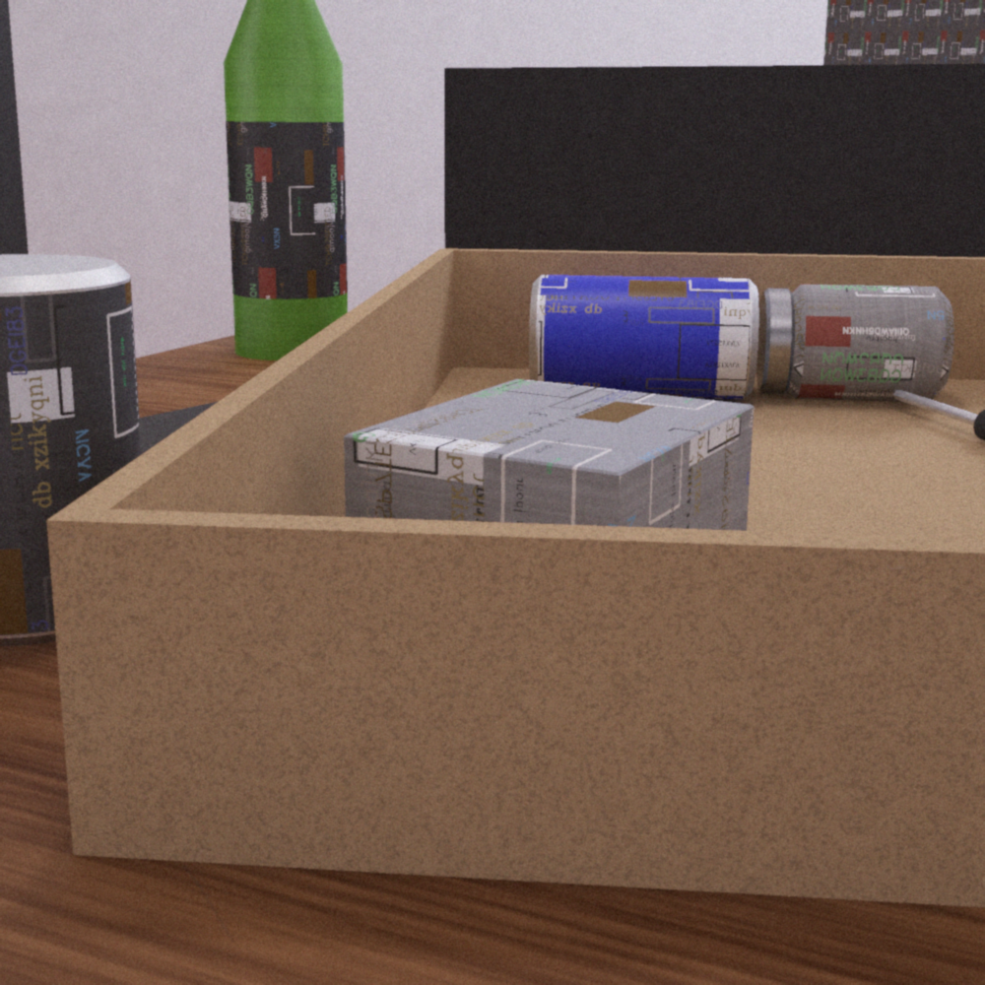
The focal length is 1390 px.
Let me know the length of the jar. Give it in mm. Format: JSON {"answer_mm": 101}
How wide is the jar from the gripper's point of view (mm)? Format: JSON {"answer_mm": 61}
How far are the jar near (854, 342) and the can near (645, 334) from each other (mm)? Format: JSON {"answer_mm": 111}
